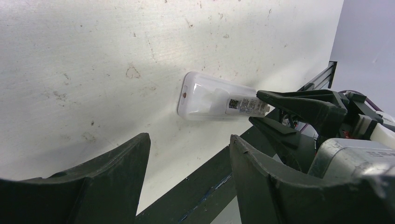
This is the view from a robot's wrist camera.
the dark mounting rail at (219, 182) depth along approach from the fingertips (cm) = 4
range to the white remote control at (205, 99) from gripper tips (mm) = 66
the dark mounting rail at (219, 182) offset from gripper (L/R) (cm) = right: 4
